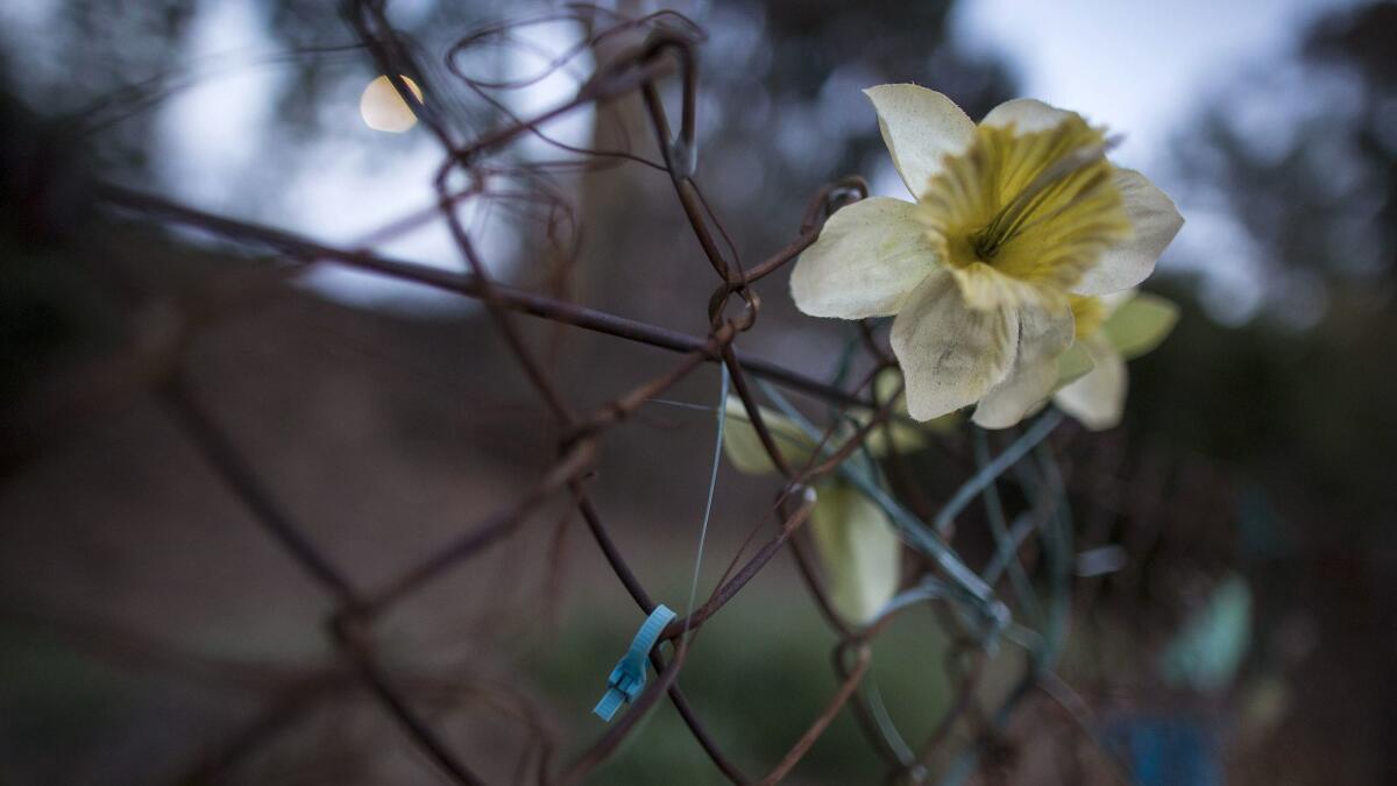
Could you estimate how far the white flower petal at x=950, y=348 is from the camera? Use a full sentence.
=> From the viewpoint of this photo, the white flower petal at x=950, y=348 is 7.9 inches away.
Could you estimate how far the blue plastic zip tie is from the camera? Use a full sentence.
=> From the viewpoint of this photo, the blue plastic zip tie is 7.1 inches away.
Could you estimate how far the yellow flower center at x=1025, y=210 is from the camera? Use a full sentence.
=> From the viewpoint of this photo, the yellow flower center at x=1025, y=210 is 8.3 inches away.
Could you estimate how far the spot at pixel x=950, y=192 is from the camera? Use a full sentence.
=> From the viewpoint of this photo, the spot at pixel x=950, y=192 is 7.9 inches away.
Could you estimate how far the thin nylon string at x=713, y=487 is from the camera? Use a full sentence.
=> From the viewpoint of this photo, the thin nylon string at x=713, y=487 is 8.1 inches away.
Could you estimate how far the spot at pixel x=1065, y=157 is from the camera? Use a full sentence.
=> From the viewpoint of this photo, the spot at pixel x=1065, y=157 is 7.7 inches away.
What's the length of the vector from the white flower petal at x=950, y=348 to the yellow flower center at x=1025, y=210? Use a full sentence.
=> Between the white flower petal at x=950, y=348 and the yellow flower center at x=1025, y=210, the distance is 1.5 inches.
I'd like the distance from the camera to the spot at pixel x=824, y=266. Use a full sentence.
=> The distance between the lens and the spot at pixel x=824, y=266 is 7.9 inches.
